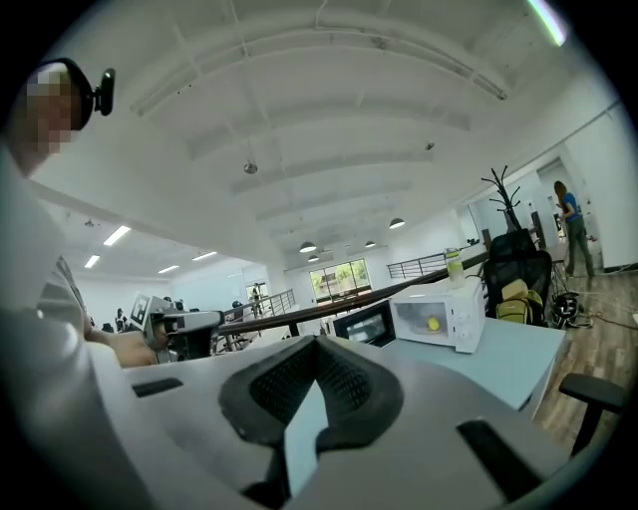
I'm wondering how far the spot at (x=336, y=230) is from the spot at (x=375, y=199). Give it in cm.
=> 206 cm
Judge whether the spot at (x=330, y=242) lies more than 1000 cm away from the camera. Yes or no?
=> No
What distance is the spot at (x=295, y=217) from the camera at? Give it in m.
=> 4.87 m
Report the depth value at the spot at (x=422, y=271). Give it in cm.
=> 496 cm
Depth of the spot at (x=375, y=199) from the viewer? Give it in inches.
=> 191 in
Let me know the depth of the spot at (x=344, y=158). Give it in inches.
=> 119 in
